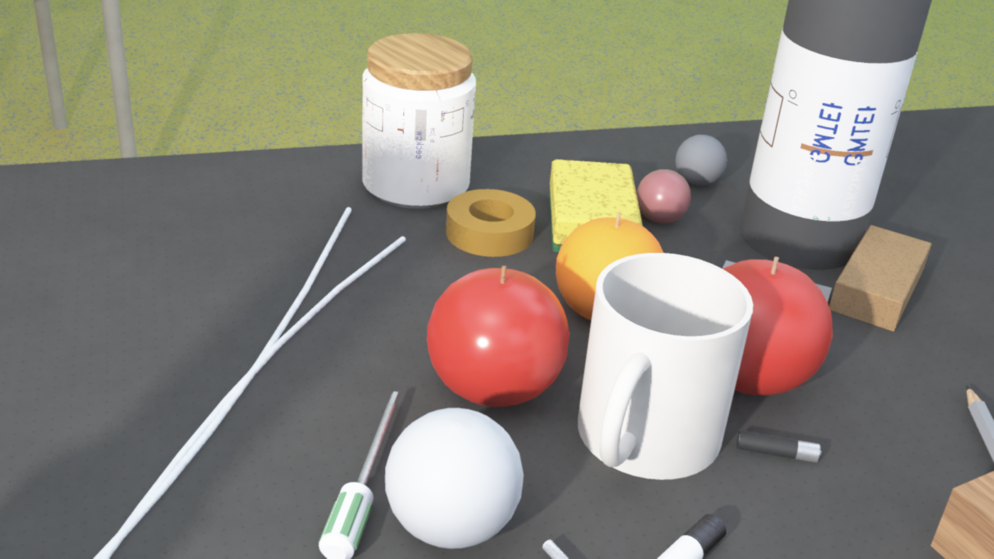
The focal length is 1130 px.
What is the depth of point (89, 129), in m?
2.290
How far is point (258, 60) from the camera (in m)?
2.648
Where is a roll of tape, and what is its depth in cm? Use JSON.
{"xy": [490, 223], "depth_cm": 78.1}
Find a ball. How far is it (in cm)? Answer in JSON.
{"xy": [701, 159], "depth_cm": 86.5}
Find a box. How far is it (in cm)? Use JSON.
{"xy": [880, 277], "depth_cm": 74.7}
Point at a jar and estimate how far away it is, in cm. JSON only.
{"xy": [417, 120], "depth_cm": 78.4}
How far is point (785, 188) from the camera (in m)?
0.772
